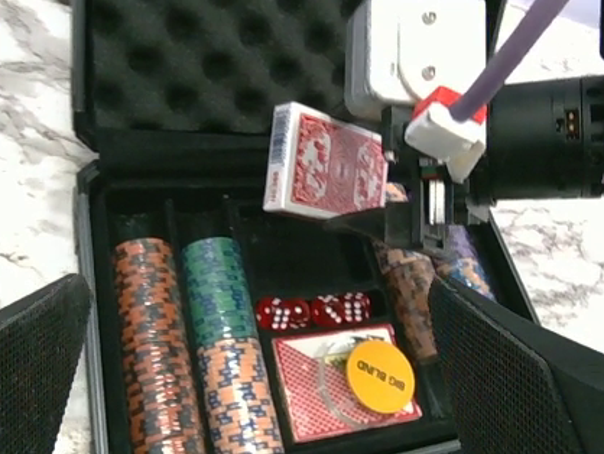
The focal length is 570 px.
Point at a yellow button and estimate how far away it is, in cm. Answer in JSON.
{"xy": [380, 375], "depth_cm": 36.3}
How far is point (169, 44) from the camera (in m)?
0.374
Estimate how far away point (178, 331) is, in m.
0.332
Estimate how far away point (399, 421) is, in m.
0.365
